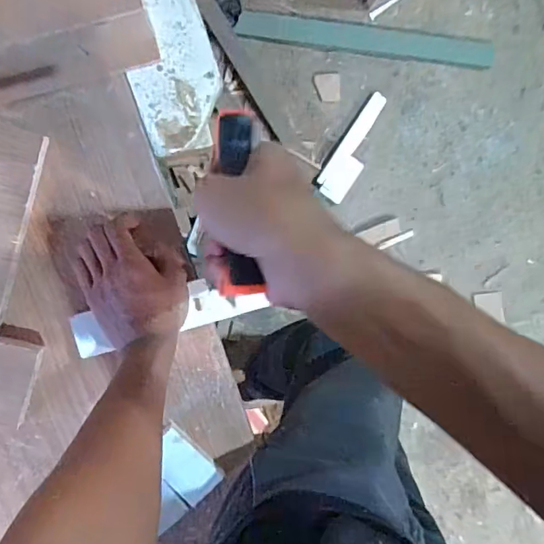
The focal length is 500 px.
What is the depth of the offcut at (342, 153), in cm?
123.4
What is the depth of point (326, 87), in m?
1.23
